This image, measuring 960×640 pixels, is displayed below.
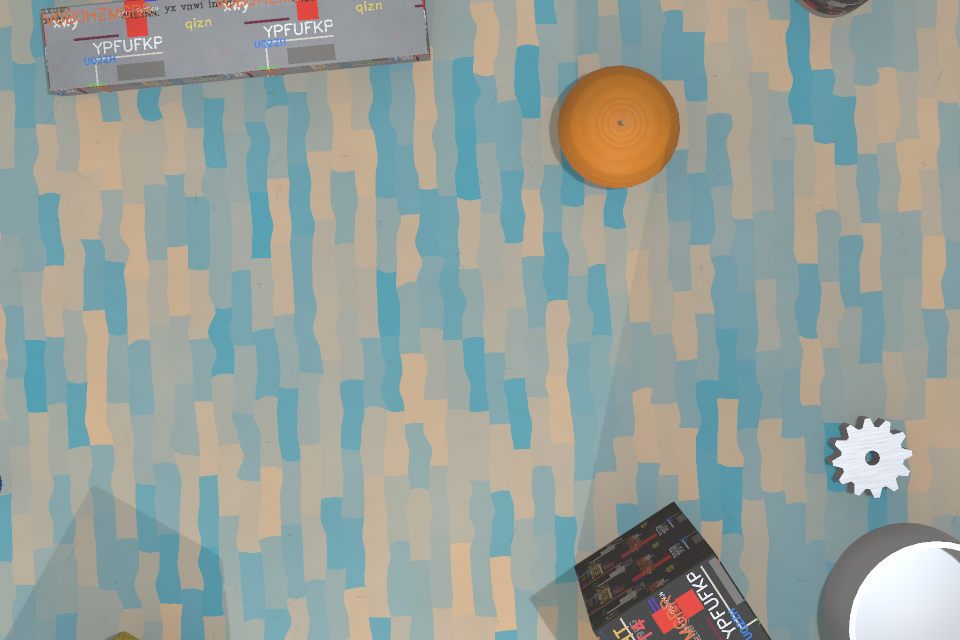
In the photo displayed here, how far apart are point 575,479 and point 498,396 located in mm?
59

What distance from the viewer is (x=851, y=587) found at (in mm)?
1076

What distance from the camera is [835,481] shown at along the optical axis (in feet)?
3.73

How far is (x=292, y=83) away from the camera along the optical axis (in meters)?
1.13

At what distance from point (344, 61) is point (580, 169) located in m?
0.13

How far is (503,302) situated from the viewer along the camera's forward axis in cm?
113.5

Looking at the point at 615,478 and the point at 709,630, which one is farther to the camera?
the point at 615,478

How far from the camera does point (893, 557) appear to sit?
1.06 metres

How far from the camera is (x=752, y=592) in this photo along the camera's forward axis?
3.733 ft

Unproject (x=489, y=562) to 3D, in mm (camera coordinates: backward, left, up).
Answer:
(-1138, -5, -127)

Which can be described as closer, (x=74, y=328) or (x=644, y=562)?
(x=644, y=562)

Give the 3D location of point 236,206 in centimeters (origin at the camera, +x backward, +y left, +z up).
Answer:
(-113.4, 12.7, 5.9)

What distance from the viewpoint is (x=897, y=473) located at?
1.12 m

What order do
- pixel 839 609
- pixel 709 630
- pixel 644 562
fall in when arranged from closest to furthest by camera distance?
pixel 709 630 → pixel 644 562 → pixel 839 609

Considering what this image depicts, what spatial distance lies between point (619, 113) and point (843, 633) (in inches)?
11.07

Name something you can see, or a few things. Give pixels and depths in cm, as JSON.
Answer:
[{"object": "gear", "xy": [881, 459], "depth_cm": 111.6}]

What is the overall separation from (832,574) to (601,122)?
0.27 meters

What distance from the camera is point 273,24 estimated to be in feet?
3.59
